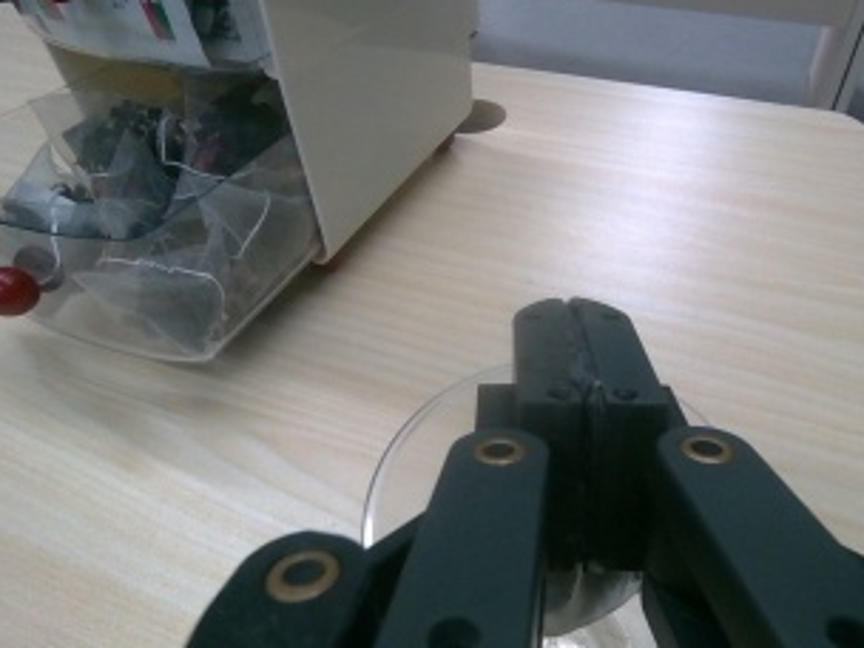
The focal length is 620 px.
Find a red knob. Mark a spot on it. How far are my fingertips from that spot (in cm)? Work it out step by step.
Where the fingertips would meet: at (556, 342), depth ≈ 11.2 cm
Red knob: at (9, 288), depth ≈ 20.6 cm
Ahead = object depth - fingertip depth = 20.6 - 11.2 = 9.4 cm
Right of the fingertips ≈ -17.6 cm
Down from the fingertips ≈ -1.3 cm
Straight-line distance = √(ahead² + right² + down²) = √(9.4² + (-17.6)² + (-1.3)²) = 20.0 cm
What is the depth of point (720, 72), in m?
1.88
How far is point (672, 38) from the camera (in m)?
2.07
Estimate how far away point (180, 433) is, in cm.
23.5
